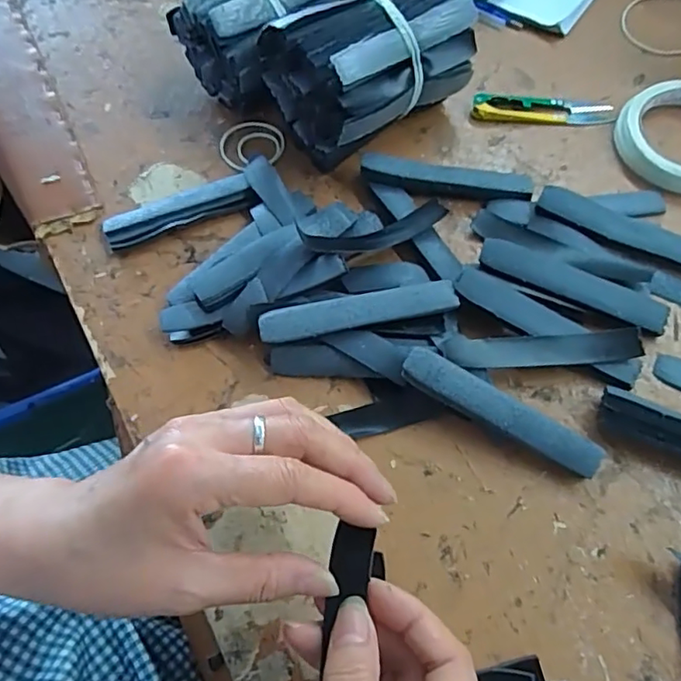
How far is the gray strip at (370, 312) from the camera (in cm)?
33.9
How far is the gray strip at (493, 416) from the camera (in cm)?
31.7
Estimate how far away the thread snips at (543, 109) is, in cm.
43.0
